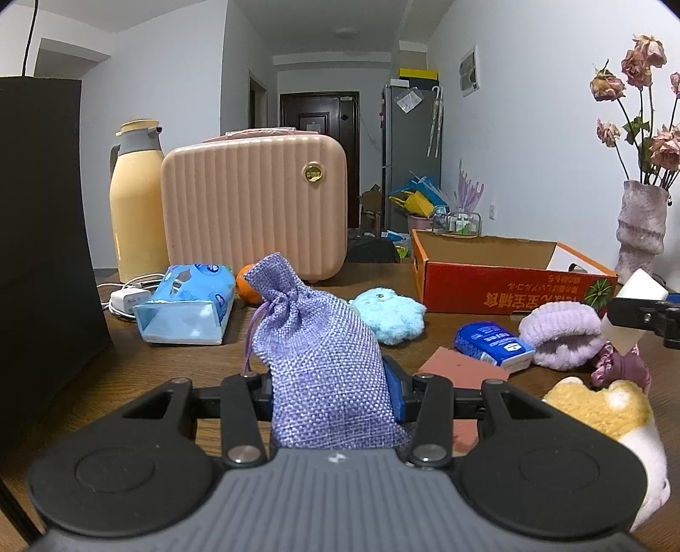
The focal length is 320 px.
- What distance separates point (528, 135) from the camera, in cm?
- Close to 125.3 centimeters.
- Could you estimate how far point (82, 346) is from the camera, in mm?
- I'd say 269 millimeters.
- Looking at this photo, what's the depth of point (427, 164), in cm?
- The camera is 284.3 centimeters from point (427, 164).
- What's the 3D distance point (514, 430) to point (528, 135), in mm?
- Somewhere around 1684 millimeters.
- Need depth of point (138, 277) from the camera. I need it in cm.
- Its depth is about 47.1 centimeters.
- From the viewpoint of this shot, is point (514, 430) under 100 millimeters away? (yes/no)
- yes
